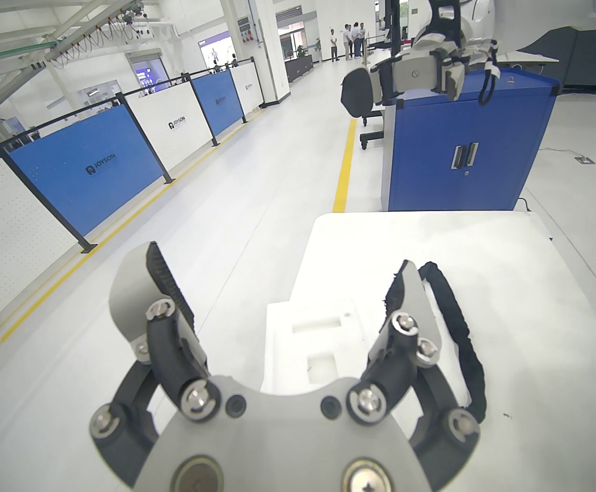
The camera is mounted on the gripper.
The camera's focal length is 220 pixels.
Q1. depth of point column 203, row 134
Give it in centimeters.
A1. 378.8 centimeters.

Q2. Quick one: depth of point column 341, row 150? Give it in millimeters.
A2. 2631 millimeters.

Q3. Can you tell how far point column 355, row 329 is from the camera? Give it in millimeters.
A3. 420 millimeters.

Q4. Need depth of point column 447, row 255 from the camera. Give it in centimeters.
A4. 52.9 centimeters.

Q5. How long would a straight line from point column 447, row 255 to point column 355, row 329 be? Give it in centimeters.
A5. 31.6 centimeters.

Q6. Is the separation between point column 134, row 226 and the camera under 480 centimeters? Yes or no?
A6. Yes.

